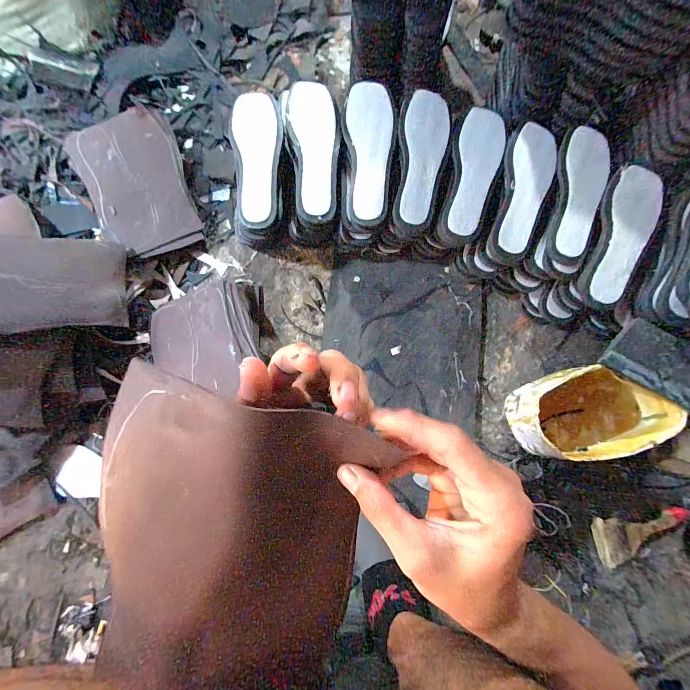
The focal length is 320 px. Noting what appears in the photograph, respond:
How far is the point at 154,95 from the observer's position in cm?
68.0

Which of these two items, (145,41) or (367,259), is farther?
(145,41)

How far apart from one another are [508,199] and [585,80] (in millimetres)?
213

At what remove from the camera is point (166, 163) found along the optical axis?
62.1 cm

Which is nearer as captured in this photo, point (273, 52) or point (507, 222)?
point (507, 222)

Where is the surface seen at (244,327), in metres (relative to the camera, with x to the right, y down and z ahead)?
(-0.178, -0.031, 0.559)

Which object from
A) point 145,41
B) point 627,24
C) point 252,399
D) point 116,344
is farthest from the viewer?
point 145,41

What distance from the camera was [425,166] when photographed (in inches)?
19.88

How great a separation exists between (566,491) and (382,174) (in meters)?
0.604

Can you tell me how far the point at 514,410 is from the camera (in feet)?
1.679

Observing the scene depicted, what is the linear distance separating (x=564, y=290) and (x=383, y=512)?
1.717 feet

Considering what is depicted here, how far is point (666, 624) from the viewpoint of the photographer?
49.0 centimetres

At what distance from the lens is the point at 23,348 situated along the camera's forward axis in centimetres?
53.0

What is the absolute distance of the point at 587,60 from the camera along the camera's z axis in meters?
0.479

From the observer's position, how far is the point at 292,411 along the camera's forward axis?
0.188m

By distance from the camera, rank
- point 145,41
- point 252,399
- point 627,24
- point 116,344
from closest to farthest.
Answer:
point 252,399, point 627,24, point 116,344, point 145,41

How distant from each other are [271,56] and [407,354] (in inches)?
28.78

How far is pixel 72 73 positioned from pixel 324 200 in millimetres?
665

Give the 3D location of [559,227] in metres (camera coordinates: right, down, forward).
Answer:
(0.338, -0.186, 0.499)

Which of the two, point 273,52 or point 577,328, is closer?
point 577,328

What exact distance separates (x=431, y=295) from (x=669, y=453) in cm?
46.2

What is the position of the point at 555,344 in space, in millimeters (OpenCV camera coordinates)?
(387, 0, 582)

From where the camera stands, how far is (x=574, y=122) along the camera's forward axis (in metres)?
0.514
